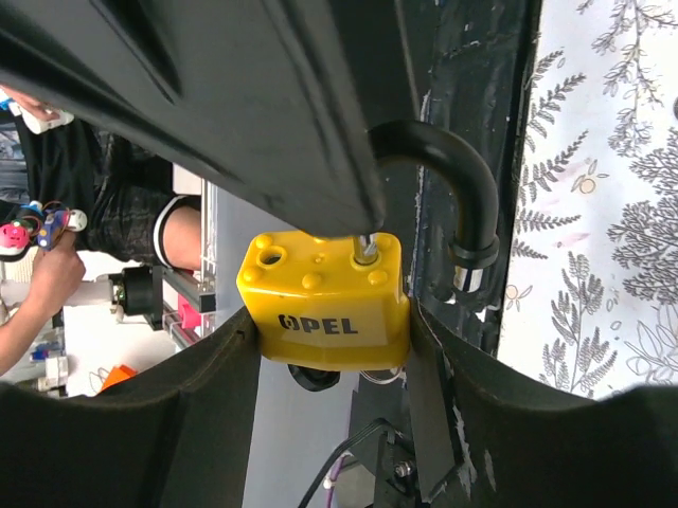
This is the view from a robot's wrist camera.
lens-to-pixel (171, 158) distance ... 7.0 cm
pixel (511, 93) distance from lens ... 24.4 cm
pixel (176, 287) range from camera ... 79.8 cm
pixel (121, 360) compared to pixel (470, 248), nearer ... pixel (470, 248)
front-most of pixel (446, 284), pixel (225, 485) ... pixel (225, 485)
